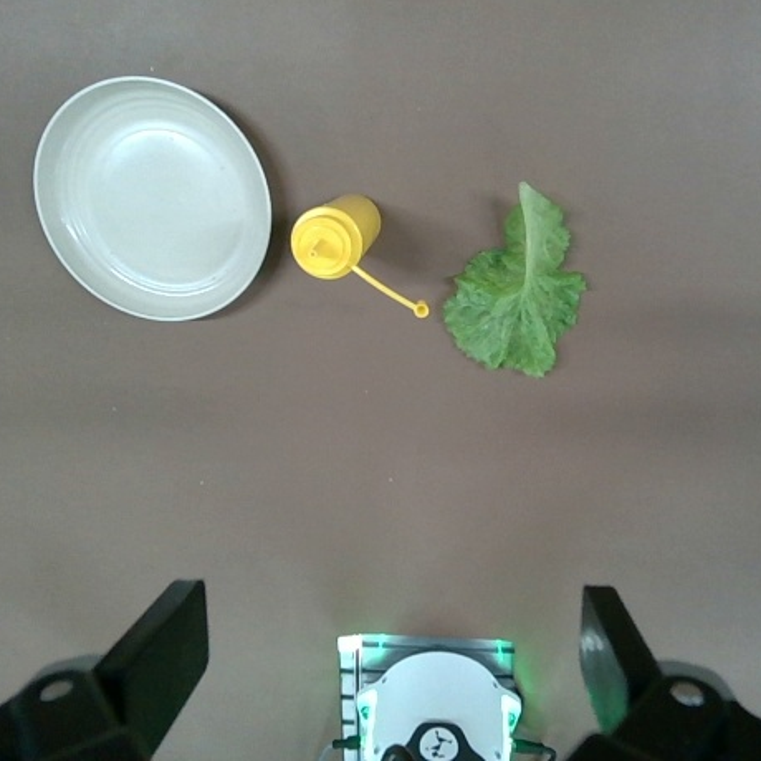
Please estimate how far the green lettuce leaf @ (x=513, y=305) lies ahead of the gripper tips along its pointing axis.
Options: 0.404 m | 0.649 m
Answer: 0.404 m
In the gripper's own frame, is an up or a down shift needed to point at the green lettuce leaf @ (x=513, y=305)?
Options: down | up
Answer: up
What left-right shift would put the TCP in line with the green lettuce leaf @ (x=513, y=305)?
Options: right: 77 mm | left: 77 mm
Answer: right: 77 mm
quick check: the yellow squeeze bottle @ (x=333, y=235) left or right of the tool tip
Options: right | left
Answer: left
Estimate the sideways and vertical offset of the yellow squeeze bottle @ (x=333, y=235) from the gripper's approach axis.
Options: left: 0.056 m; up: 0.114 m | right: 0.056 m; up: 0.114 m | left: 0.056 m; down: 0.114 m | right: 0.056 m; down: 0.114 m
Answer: left: 0.056 m; up: 0.114 m
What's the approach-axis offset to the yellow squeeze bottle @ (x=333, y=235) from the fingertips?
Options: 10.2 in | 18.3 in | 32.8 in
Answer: 10.2 in
